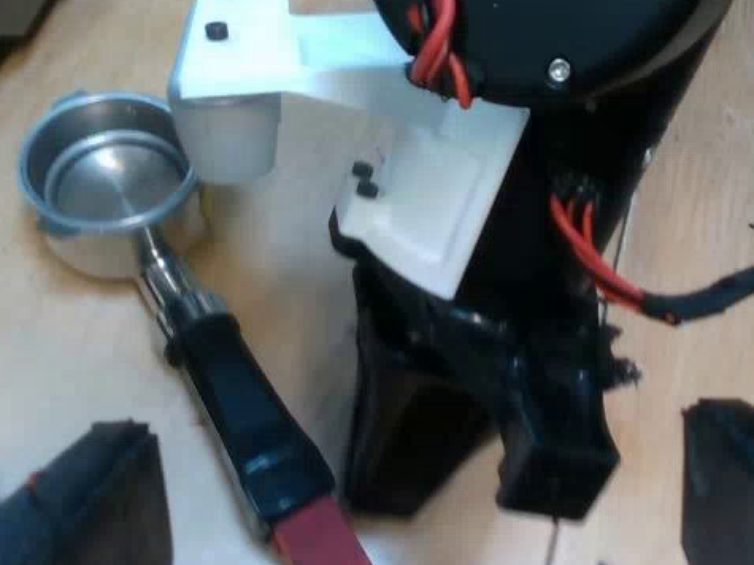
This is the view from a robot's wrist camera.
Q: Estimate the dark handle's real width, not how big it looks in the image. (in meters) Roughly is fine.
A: 0.02 m.
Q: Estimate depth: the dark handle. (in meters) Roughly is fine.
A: 0.28 m.
